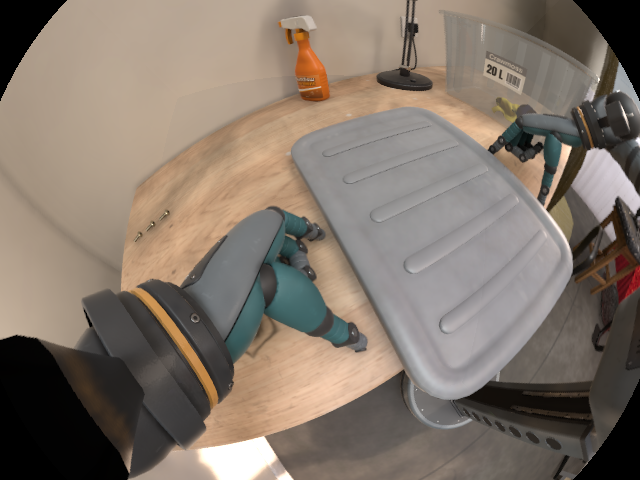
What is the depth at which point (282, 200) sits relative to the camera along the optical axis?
27.7 cm

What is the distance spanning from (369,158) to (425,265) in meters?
0.16

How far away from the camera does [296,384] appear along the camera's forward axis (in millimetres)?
161

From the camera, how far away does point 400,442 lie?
0.62m

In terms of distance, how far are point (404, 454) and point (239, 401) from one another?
3.583ft

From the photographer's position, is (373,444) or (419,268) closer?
(419,268)

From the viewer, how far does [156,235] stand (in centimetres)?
29.8

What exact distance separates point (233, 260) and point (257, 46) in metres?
0.55

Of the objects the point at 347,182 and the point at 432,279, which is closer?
the point at 432,279

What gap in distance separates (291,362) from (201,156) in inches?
17.83

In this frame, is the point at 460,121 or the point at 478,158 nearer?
the point at 478,158

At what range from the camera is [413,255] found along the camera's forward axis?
18.4 centimetres

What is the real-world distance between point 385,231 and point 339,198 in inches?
2.53

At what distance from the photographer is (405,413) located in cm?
70.3

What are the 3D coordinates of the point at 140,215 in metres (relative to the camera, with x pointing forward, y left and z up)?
(0.347, 0.400, 0.055)

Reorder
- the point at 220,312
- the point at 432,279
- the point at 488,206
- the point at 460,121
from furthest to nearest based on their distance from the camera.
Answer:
the point at 460,121, the point at 488,206, the point at 432,279, the point at 220,312

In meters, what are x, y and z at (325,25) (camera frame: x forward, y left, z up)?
(0.352, -0.015, 0.574)

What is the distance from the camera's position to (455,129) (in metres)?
0.27

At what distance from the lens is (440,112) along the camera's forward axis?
0.35 meters

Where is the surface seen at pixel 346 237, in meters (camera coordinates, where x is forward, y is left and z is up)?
(0.204, -0.026, 0.002)

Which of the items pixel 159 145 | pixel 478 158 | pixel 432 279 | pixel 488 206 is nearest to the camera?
pixel 432 279

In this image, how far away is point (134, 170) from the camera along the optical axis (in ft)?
1.29

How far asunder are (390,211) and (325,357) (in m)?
0.16
